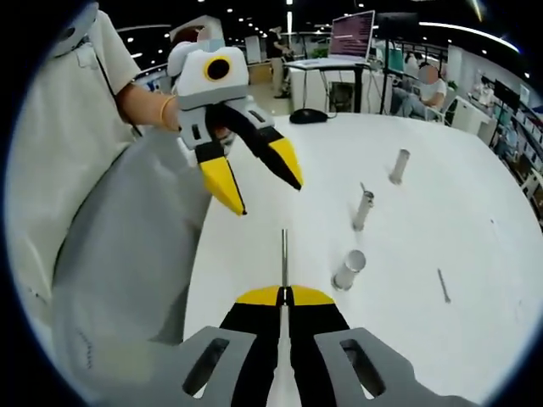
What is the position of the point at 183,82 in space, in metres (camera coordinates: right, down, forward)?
(-0.091, -0.117, 0.120)

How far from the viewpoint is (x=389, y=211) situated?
0.241m

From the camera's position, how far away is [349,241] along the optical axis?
219 mm

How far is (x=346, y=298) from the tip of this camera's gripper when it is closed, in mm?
92

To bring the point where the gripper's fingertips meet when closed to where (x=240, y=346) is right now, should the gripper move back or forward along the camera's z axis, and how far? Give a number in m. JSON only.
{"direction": "back", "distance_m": 0.080}

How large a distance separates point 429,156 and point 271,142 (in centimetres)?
43.2

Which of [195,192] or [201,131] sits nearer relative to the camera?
[201,131]

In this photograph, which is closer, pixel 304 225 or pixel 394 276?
pixel 394 276

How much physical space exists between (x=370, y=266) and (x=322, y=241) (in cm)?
7.0

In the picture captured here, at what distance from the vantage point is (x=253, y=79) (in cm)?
407.1

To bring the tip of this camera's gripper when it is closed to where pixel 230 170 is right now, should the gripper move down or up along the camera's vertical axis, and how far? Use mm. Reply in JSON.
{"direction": "up", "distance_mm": 88}

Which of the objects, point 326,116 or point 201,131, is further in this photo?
point 326,116

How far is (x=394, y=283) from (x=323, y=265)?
9.4cm

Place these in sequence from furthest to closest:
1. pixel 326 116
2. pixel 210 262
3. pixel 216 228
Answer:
1. pixel 326 116
2. pixel 216 228
3. pixel 210 262

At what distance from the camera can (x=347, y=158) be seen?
337mm

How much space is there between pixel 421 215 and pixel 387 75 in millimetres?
1800

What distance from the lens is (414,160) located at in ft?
1.044

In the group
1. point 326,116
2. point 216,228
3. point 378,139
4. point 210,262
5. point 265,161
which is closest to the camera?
point 265,161

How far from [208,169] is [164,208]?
0.593 feet

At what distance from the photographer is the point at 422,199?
24.5cm

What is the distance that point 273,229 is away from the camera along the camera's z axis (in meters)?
0.245

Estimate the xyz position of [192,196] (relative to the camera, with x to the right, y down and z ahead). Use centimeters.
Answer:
(-15.7, -1.9, 29.2)

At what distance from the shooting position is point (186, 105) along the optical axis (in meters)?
0.139

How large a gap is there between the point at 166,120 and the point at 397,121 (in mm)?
639

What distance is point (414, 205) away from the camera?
0.788 feet

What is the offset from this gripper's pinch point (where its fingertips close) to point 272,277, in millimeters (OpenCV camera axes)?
(-13, 21, 74)

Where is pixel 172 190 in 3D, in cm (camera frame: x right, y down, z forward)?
(-18.0, -2.8, 26.1)
